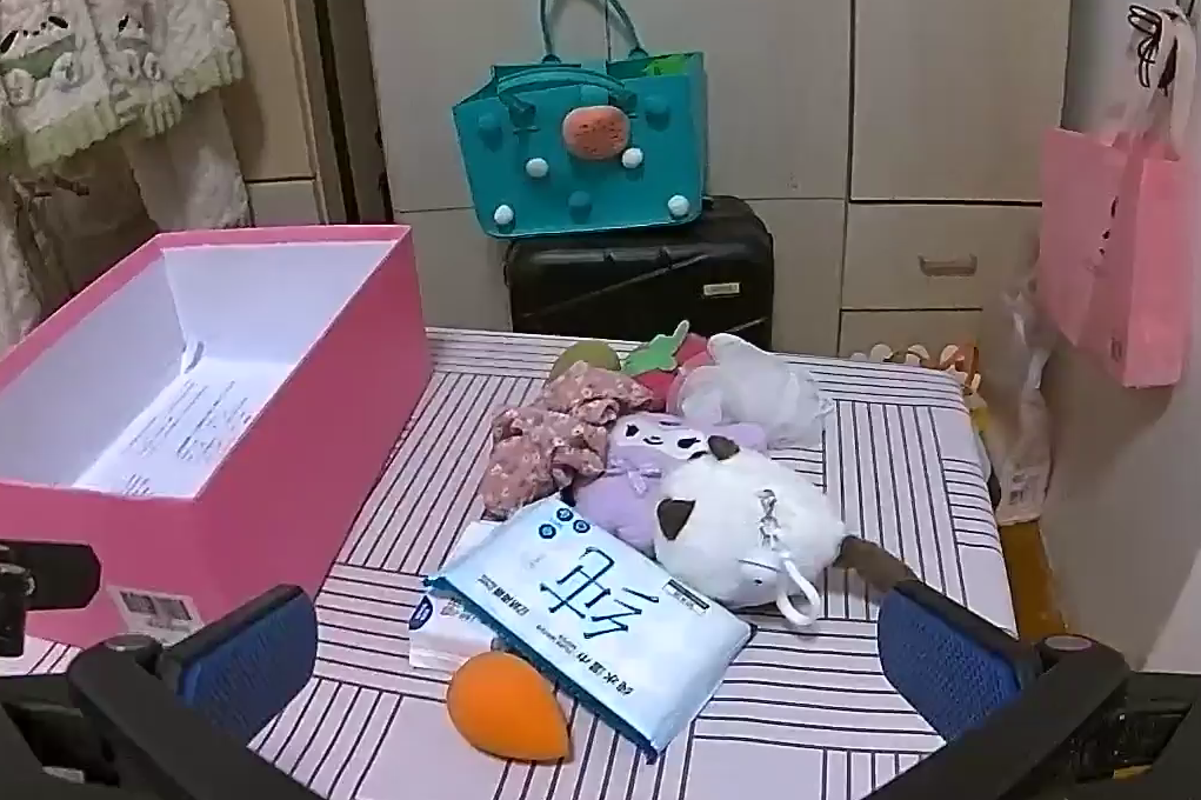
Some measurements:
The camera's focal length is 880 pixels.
> Before I do anything, I need to know how wide the orange ball at (505, 712) is. (Unit: centimetres) Just the number.
4.3
> Estimate how far from the lens the purple plush is. (Unit: centimetres) Just the number.
44.6
> Of the pink box and the orange ball at (505, 712), which has the smaller depth?
orange ball
